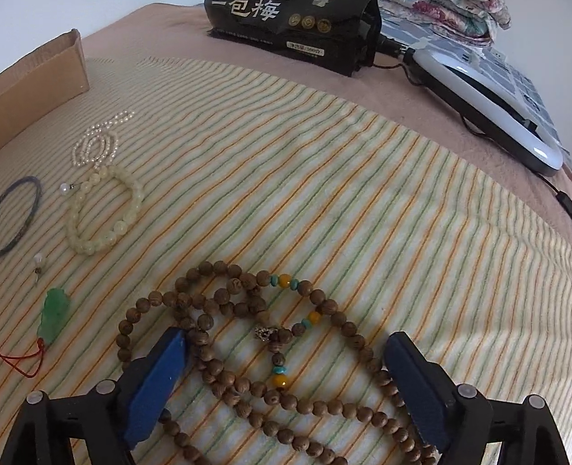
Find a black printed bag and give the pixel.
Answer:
[294,7]

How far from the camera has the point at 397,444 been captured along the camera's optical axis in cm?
8.6

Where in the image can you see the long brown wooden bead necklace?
(262, 374)

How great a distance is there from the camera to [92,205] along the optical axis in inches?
5.51

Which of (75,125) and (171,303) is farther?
(75,125)

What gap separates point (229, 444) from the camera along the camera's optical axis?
0.275 feet

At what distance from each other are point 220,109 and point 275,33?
16.2 cm

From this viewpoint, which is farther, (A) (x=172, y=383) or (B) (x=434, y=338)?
(B) (x=434, y=338)

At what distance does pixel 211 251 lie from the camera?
0.422ft

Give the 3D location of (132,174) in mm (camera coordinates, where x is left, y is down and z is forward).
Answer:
(95, -38, 153)

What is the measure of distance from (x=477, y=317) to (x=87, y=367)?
19.7 cm

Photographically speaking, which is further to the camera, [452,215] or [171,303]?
[452,215]

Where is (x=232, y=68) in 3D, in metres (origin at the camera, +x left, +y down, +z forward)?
(0.051, -0.161, 0.236)

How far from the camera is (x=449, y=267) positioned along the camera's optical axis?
0.133 metres

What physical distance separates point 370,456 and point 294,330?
66 millimetres

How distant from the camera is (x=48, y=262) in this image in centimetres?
11.7

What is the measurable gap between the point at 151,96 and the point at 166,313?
7.88 inches

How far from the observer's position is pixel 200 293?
116 millimetres

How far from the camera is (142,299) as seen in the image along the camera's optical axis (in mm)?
111
